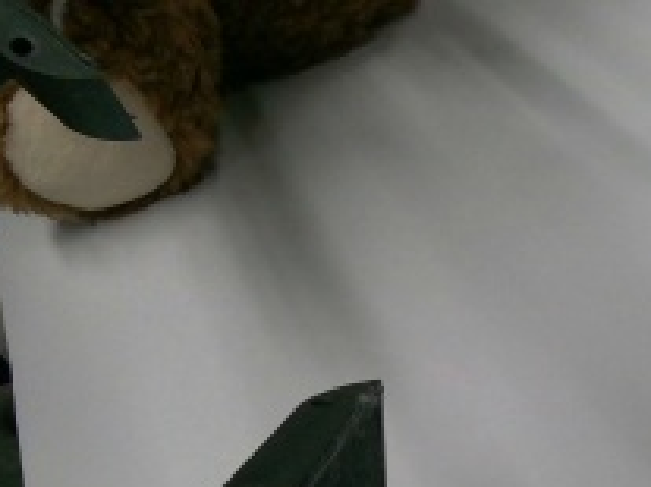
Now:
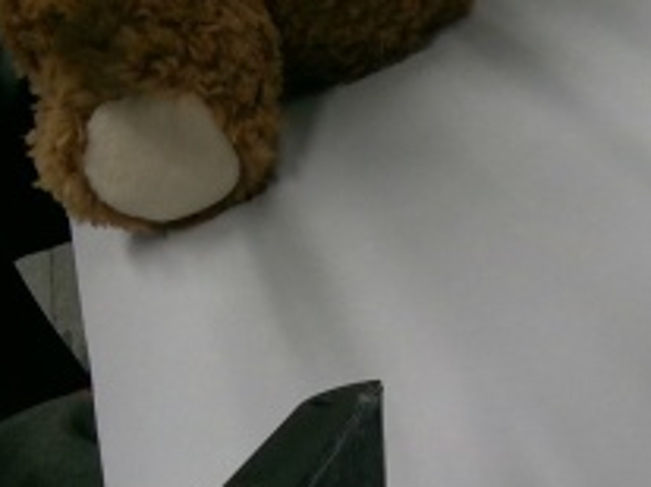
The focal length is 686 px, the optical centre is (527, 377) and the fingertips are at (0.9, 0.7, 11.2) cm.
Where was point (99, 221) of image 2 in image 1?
[20, 207]
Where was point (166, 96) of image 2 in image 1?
[96, 80]
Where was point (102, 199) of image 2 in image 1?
[24, 184]
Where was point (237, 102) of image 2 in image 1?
[173, 89]
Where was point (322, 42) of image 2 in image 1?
[263, 31]
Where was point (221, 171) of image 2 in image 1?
[155, 160]
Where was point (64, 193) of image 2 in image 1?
out of view
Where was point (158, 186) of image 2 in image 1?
[87, 173]
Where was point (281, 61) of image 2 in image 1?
[220, 49]
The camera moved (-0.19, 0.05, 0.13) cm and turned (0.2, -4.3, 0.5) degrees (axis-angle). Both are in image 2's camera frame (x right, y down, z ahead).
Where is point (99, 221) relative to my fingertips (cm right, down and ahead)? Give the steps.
Same point in image 1: (20, 207)
Lens distortion: small
Without the rotation = (20, 207) rotated by (-0.2, 4.3, -0.5) degrees = (95, 222)
Disparity in x = 95 - 99 = -4 px, too small to triangulate
Estimated depth ~ 23.8 cm
Right of the camera ~ -15.0 cm
Down from the camera ~ -5.5 cm
Offset = (right, down, depth) - fingertips = (-15.0, -5.5, 23.8) - (0.9, 0.7, 11.2) = (-15.9, -6.2, 12.6) cm
Between the fingers? no
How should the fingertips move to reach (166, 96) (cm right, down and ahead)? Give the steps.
Same point in image 1: (96, 80)
Lens distortion: small
Without the rotation = (96, 80) rotated by (-0.2, 4.3, -0.5) degrees = (163, 99)
Disparity in x = 163 - 166 = -3 px, too small to triangulate
Estimated depth ~ 22.1 cm
Right of the camera ~ -11.8 cm
Down from the camera ~ -9.2 cm
Offset = (right, down, depth) - fingertips = (-11.8, -9.2, 22.1) - (0.9, 0.7, 11.2) = (-12.7, -9.9, 10.9) cm
Between the fingers? no
